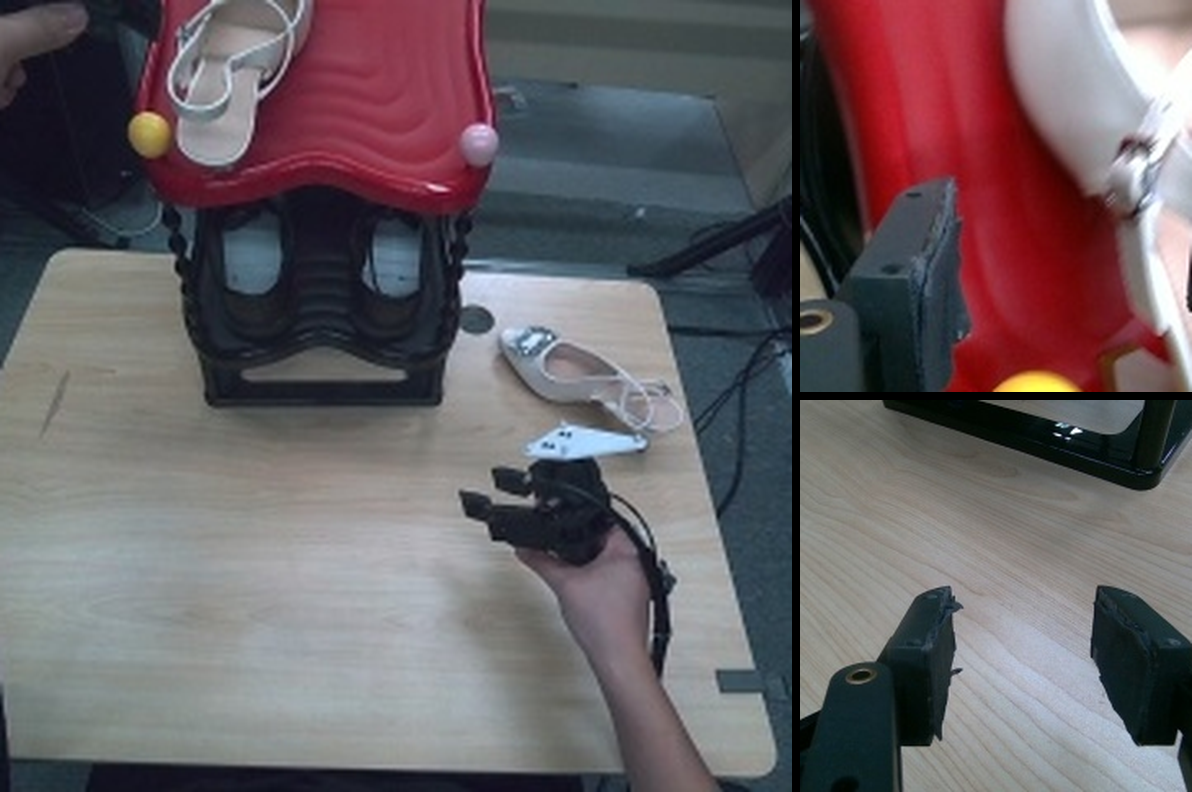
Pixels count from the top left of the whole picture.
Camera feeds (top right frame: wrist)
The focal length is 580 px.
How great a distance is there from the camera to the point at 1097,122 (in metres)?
0.15

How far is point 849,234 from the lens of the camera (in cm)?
32.8

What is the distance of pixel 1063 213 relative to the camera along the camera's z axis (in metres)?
0.19

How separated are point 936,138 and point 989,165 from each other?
1.9cm

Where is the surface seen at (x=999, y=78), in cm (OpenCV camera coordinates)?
(0.1, -3.5, 17.4)

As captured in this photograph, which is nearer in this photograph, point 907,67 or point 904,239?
point 904,239

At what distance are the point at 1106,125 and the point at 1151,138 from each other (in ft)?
0.06

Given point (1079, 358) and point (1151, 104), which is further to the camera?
point (1079, 358)

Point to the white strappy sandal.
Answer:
(1148, 85)

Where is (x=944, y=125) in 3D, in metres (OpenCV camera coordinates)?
(-0.015, -0.020, 0.168)

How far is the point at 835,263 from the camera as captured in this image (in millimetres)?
333

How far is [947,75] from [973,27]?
0.02m

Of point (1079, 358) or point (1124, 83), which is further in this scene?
point (1079, 358)

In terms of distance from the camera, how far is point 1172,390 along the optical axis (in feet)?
0.60

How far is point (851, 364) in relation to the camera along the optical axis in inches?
2.51

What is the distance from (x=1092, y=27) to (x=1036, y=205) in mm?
61

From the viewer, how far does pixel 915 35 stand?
0.534ft

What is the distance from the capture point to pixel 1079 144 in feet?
0.52
